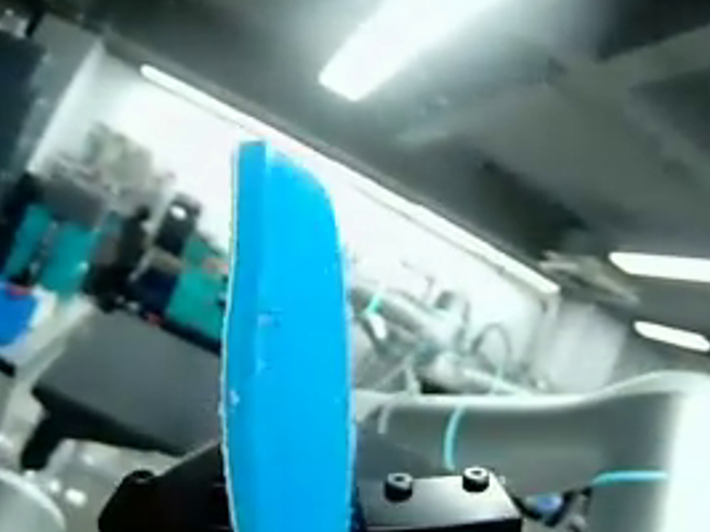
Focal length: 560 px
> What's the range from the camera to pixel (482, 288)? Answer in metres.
It's roughly 4.911 metres from the lens.
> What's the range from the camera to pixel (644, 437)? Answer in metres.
It's roughly 0.370 metres from the lens.
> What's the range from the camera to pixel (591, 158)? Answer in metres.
It's roughly 3.542 metres from the lens.
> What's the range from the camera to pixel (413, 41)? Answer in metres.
It's roughly 2.348 metres from the lens.
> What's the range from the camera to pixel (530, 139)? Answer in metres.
It's roughly 3.732 metres from the lens.
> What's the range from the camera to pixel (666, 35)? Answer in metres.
It's roughly 1.976 metres from the lens.
